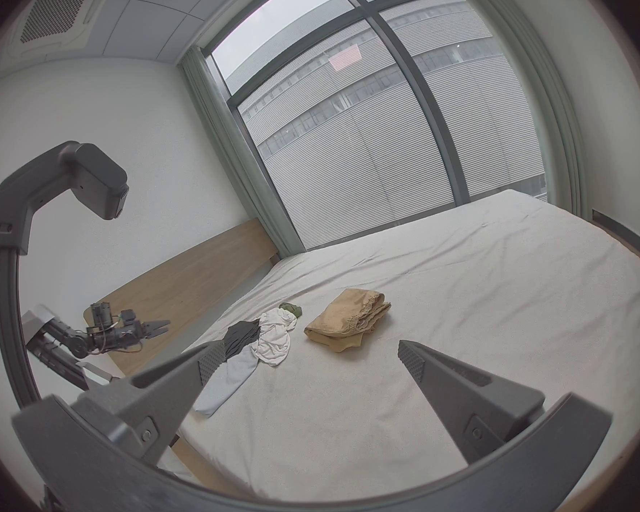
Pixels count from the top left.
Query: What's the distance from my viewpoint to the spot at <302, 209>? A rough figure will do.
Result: 1.6 m
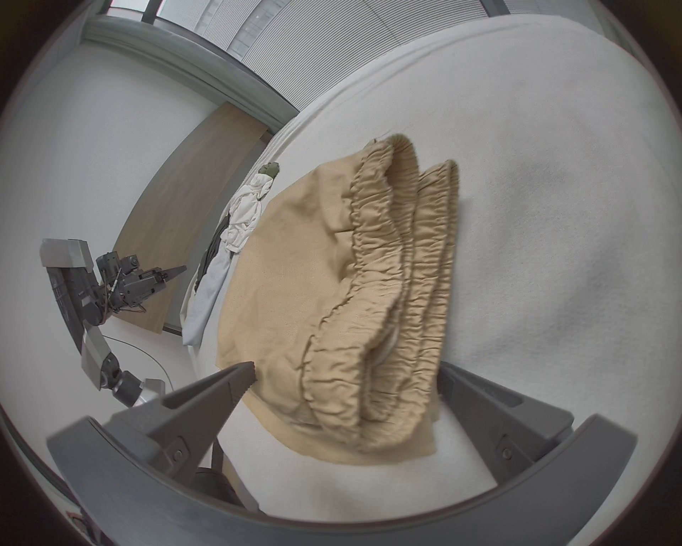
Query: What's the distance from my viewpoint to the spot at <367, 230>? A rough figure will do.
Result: 0.1 m
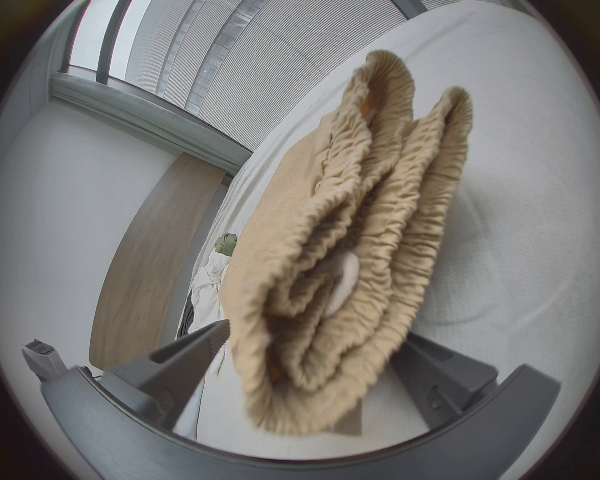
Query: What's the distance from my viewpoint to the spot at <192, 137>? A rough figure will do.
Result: 0.9 m
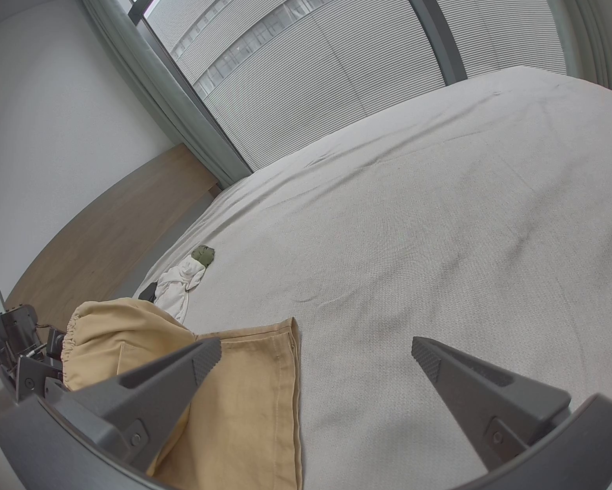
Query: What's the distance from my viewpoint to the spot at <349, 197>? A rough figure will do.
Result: 0.4 m
